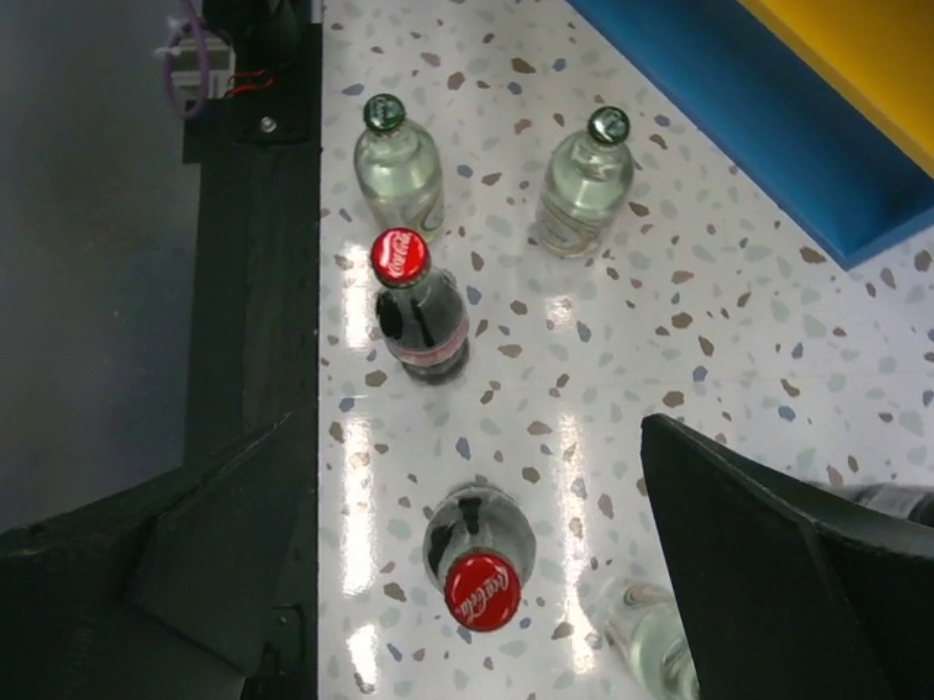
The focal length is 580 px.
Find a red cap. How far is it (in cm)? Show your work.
Location: (482, 586)
Edges: (483, 551), (483, 630)
Size in the image = 630 − 551 = 79 px
Physical size ≈ 2.6 cm
Distance from the camera = focal length × physical size ÷ size in the image = 580 × 2.6 ÷ 79 = 19.1 cm
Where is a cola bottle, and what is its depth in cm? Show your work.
Location: (423, 320)
Edges: (378, 317), (457, 291)
Size in the image = √((457 − 378)² + (317 − 291)²) = 83 px
Physical size ≈ 4.9 cm
Distance from the camera = focal length × physical size ÷ size in the image = 580 × 4.9 ÷ 83 = 34.2 cm
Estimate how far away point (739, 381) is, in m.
0.500
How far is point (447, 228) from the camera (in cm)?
52.6
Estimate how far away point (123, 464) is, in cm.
47.9
